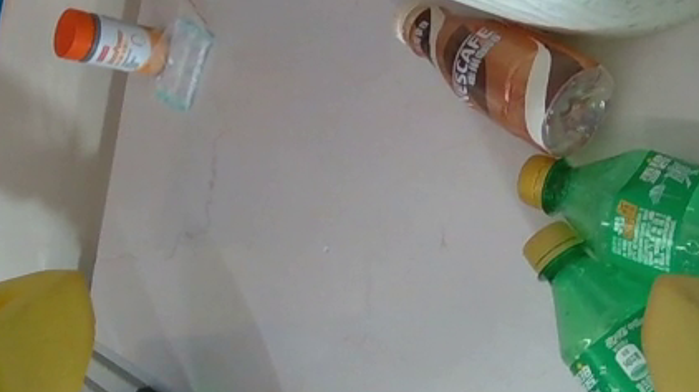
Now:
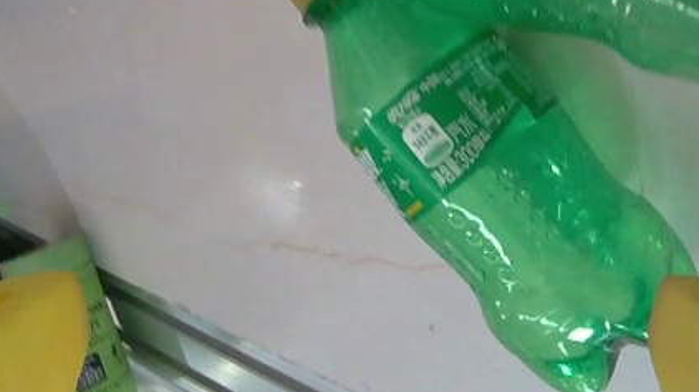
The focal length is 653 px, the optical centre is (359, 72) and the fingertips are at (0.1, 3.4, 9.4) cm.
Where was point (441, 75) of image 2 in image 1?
[641, 320]
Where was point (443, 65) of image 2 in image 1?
[642, 313]
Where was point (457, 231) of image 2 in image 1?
out of view
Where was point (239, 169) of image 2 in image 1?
[449, 390]
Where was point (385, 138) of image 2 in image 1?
[601, 359]
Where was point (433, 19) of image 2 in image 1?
[628, 283]
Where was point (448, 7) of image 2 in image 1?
[644, 277]
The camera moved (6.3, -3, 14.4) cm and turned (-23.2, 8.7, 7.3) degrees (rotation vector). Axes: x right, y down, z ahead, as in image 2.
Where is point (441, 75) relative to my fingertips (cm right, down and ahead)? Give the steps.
In image 1: (641, 320)
Lens distortion: too large to triangulate
Estimated depth: about 18.5 cm
Right of the camera = (x - centre x) * depth / focal length = (441 - 359) * 18.5 / 653 = 2.3 cm
Down from the camera = (y - centre y) * depth / focal length = (75 - 72) * 18.5 / 653 = 0.1 cm
From the fingertips = (right, down, depth) - fingertips = (2.3, 0.1, 18.5) - (0.1, 3.4, 9.4) = (2.2, -3.3, 9.1) cm
Would closing now pinch that exact spot? no
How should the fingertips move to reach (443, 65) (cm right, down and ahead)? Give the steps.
In image 1: (642, 313)
Lens distortion: too large to triangulate
Estimated depth: about 18.6 cm
Right of the camera = (x - centre x) * depth / focal length = (443 - 359) * 18.6 / 653 = 2.4 cm
Down from the camera = (y - centre y) * depth / focal length = (65 - 72) * 18.6 / 653 = -0.2 cm
From the fingertips = (right, down, depth) - fingertips = (2.4, -0.2, 18.6) - (0.1, 3.4, 9.4) = (2.3, -3.6, 9.2) cm
Would closing now pinch that exact spot? no
